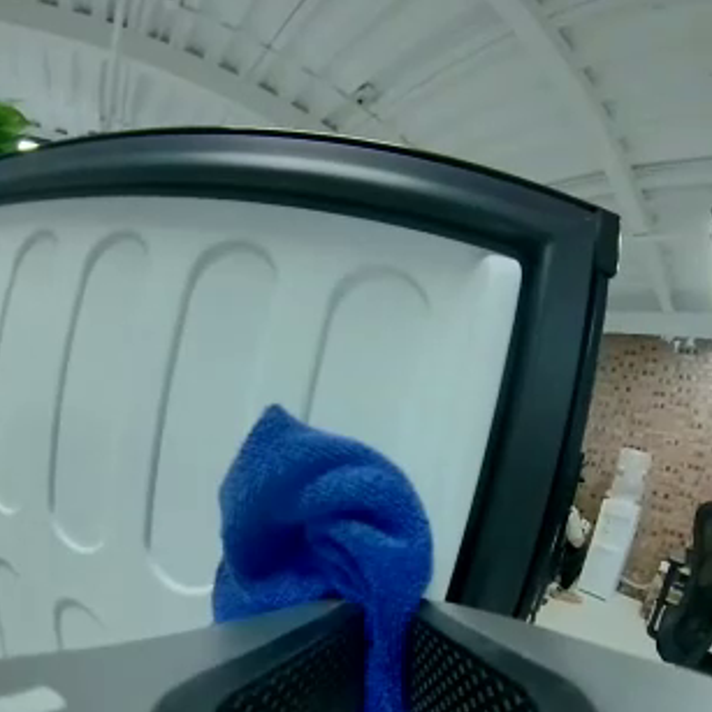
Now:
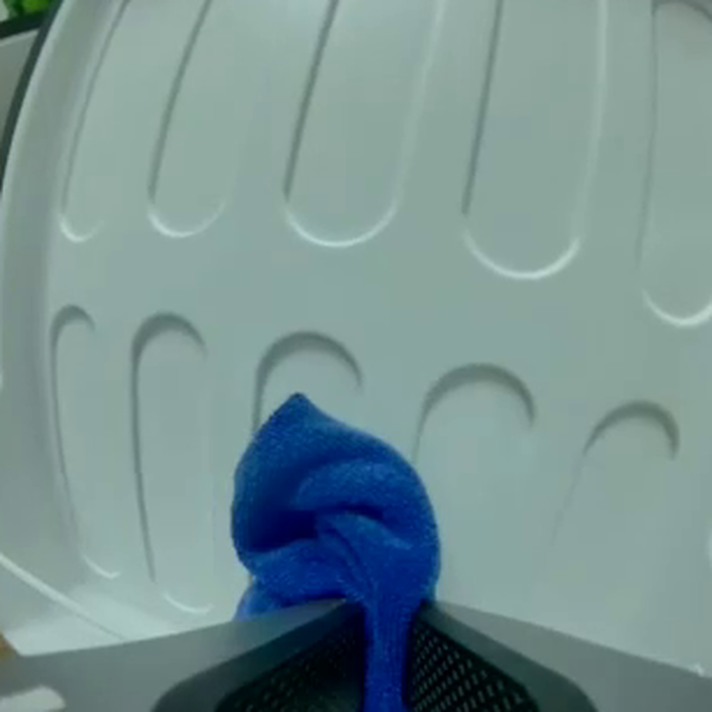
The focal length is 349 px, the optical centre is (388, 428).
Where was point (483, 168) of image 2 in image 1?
[159, 513]
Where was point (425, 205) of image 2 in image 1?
[127, 535]
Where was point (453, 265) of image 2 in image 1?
[147, 579]
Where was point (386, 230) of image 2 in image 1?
[107, 548]
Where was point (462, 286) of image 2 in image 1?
[154, 593]
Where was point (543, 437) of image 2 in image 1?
hidden
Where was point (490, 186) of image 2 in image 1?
[164, 528]
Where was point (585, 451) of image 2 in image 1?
hidden
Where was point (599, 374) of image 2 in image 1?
hidden
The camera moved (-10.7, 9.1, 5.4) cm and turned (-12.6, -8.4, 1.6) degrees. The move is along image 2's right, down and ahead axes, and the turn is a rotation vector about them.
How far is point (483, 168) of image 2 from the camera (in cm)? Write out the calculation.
Match in image 1: (159, 513)
Lens distortion: too large to triangulate
Estimated depth ~ 9.6 cm
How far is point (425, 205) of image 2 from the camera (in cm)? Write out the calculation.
Match in image 1: (127, 535)
Lens distortion: too large to triangulate
Estimated depth ~ 10.1 cm
